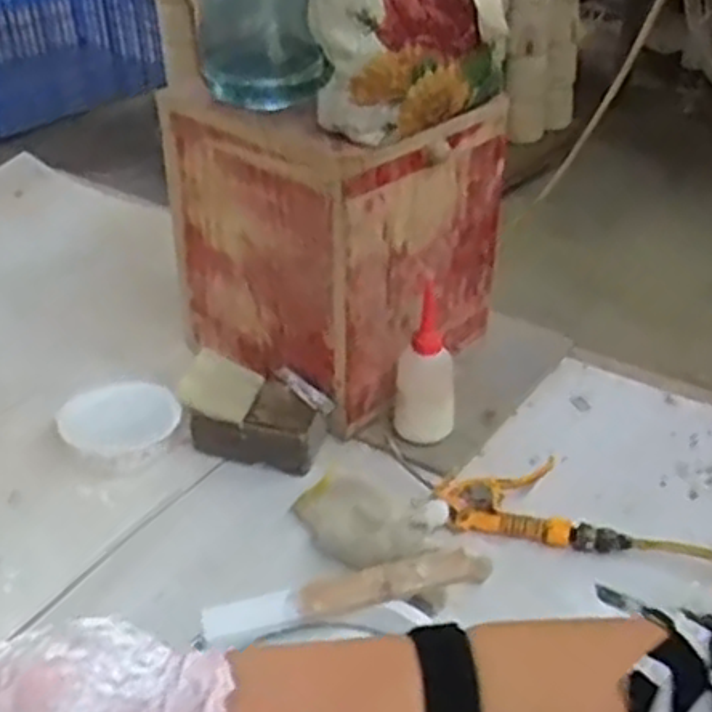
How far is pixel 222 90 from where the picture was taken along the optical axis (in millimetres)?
915

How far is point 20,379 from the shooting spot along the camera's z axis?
110.0 cm

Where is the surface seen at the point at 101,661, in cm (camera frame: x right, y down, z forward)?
(-8.8, 10.6, 34.1)

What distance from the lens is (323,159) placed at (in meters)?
0.852

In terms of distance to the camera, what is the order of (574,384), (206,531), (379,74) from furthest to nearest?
(574,384)
(206,531)
(379,74)

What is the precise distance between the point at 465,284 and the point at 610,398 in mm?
204

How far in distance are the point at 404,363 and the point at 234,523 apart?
0.748 ft

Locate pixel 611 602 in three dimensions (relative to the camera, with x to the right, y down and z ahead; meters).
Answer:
(0.222, 0.214, 0.822)

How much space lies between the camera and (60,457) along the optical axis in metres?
0.961

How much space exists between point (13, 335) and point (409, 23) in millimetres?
675

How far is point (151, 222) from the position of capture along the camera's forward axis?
1.395m

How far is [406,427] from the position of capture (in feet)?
3.255

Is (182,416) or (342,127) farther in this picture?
(182,416)

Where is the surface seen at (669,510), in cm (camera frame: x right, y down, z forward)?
(30.9, 15.3, 93.0)

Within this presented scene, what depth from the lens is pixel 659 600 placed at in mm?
825

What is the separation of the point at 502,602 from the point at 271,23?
0.587 m

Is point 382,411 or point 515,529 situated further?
point 382,411

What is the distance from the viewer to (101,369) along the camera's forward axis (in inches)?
43.42

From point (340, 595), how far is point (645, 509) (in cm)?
36.9

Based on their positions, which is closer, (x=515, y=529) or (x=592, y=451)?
(x=515, y=529)

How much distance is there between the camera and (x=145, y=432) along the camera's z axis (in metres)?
0.961

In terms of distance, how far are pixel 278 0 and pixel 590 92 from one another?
2024 mm

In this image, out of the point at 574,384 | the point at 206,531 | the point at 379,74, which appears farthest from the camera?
the point at 574,384
